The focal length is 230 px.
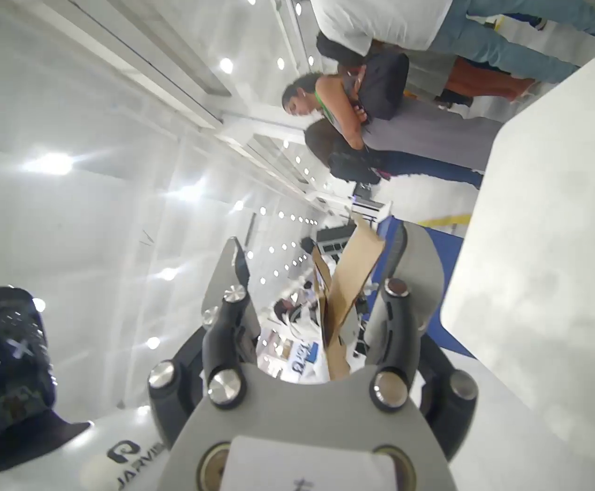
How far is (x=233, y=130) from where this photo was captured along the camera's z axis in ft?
14.148

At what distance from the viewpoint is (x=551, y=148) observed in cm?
37.7

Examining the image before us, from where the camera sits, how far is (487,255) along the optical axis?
0.497m

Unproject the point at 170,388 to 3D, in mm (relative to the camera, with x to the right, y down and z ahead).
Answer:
(-39, 45, 71)

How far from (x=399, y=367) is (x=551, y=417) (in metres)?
0.408

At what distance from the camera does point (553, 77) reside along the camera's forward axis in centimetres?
89.8

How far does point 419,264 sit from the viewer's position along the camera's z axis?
0.299 feet

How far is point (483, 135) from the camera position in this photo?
40.12 inches

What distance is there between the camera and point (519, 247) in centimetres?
40.5

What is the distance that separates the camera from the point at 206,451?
0.163ft

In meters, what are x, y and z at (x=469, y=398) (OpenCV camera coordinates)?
(0.052, 0.046, 0.064)

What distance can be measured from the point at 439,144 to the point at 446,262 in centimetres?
63.1

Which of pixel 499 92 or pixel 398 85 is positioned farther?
pixel 499 92

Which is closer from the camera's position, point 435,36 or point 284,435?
point 284,435

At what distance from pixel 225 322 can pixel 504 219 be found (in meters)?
0.635

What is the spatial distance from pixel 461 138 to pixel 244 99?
4.374 m

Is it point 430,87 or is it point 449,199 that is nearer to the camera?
point 430,87

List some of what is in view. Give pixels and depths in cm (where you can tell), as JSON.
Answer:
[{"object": "carton", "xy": [346, 288]}, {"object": "table", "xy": [536, 232], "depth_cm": 37.5}]
